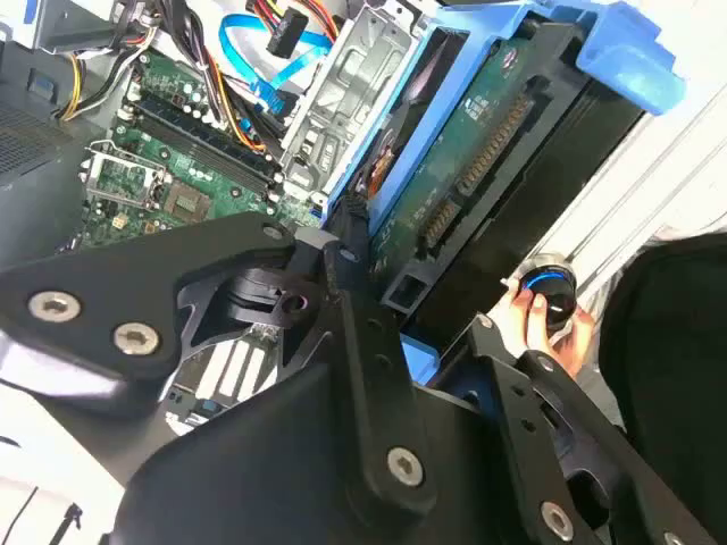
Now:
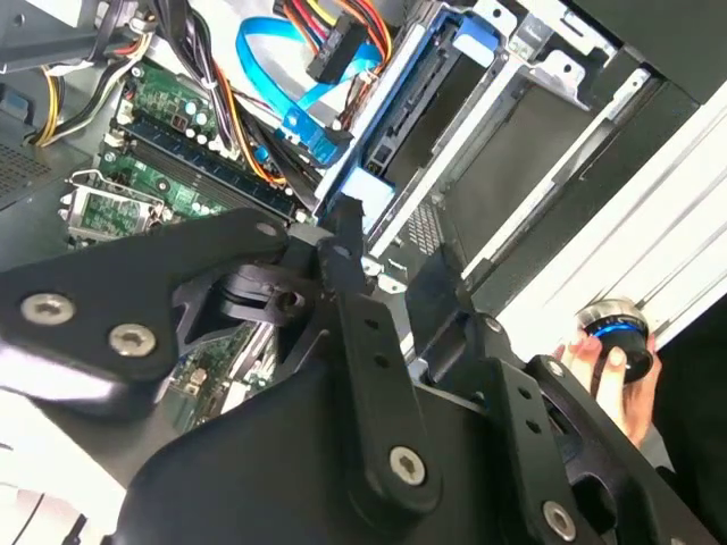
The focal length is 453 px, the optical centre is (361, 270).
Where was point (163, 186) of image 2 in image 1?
[164, 155]
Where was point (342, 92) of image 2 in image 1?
[308, 74]
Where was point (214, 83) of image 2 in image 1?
[206, 66]
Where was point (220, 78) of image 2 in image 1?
[211, 63]
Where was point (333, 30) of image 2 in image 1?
[282, 19]
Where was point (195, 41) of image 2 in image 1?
[192, 33]
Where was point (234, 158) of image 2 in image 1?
[223, 128]
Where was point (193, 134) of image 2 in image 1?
[190, 110]
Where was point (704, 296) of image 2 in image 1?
[623, 251]
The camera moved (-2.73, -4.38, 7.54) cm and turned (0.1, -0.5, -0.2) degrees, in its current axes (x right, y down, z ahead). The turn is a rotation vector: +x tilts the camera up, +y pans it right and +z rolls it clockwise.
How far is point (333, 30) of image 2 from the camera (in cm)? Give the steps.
Match in image 1: (282, 19)
Lens distortion: small
Without the rotation = (282, 19) rotated by (-0.1, 0.5, 0.2) degrees = (287, 20)
Shift in x = 287 − 333 = -46 px
Pixels from centre = 287 − 361 = -74 px
Depth = (focal length × move right − pixels from centre × move ahead) ÷ shift = (453 × (-2.73) − (-74) × 7.54) ÷ (-46) = (-1236.69 − (-557.96)) ÷ (-46) = -678.73 ÷ (-46) = 14.8 cm
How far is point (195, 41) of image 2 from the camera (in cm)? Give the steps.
Match in image 1: (192, 33)
Lens distortion: small
Without the rotation = (192, 33) rotated by (-0.1, 0.5, 0.2) degrees = (197, 34)
Shift in y = 34 − 41 = -7 px, too small to triangulate
Depth ≈ 24.6 cm
